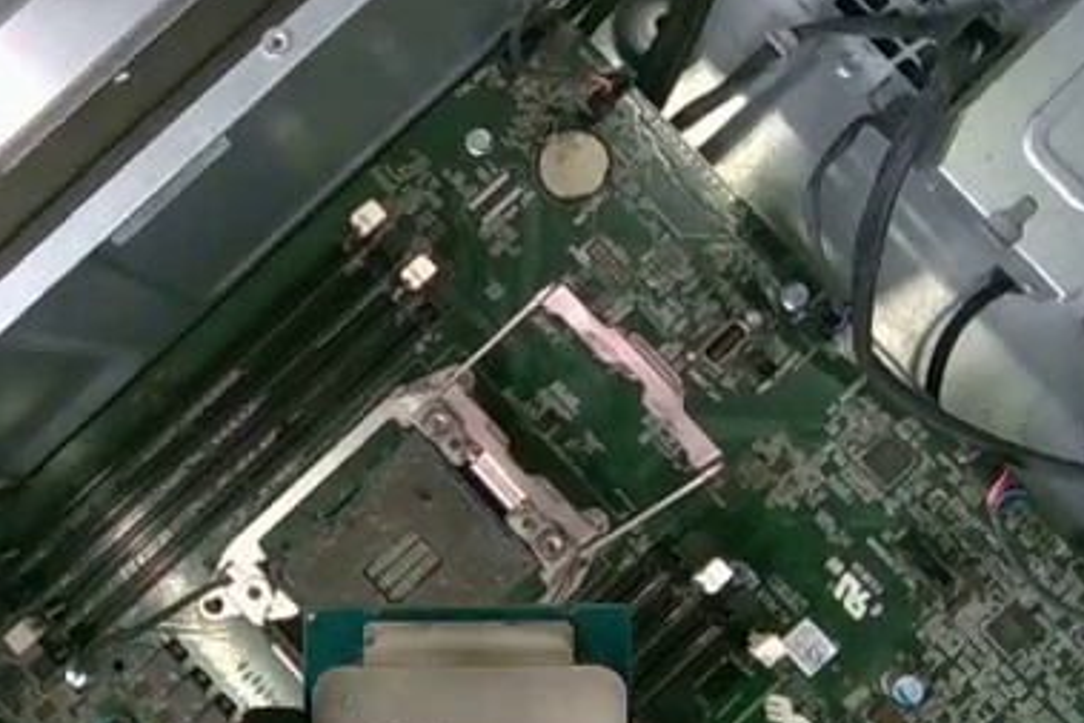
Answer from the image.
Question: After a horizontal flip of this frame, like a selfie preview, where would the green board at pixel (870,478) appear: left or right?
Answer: left

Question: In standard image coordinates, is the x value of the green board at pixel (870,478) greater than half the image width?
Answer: yes

